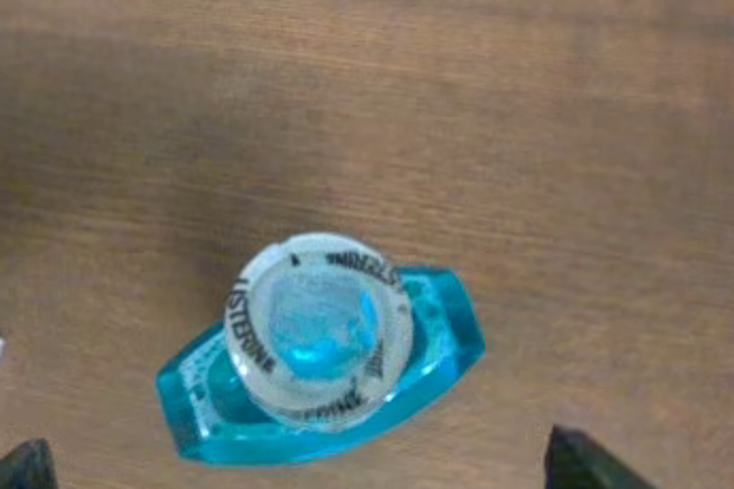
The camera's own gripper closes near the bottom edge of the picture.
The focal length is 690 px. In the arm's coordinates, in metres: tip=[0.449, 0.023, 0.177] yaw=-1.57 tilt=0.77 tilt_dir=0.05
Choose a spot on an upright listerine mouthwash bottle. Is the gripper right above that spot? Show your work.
Upright listerine mouthwash bottle: at (322, 351)
Spot straight below the gripper: (287, 473)
Offset right in the picture ≈ 0.008 m
Offset up in the picture ≈ 0.019 m
Picture right, in the arm's axes = (cos(yaw), sin(yaw)) = (cos(-1.57), sin(-1.57)) = (0.001, -1.000)
Picture up, in the arm's axes = (-sin(yaw), cos(yaw)) = (1.000, 0.001)
Move = offset right × picture right + offset up × picture up = 0.008 × (0.001, -1.000) + 0.019 × (1.000, 0.001) = (0.019, -0.008) m
New position = tip + move = (0.449, 0.023) + (0.019, -0.008) = (0.468, 0.015) m
Length of the move = √(0.019² + (-0.008)²) = 0.021 m
Lined up (within 0.02 m)? 0.021 ≥ 0.02, so no
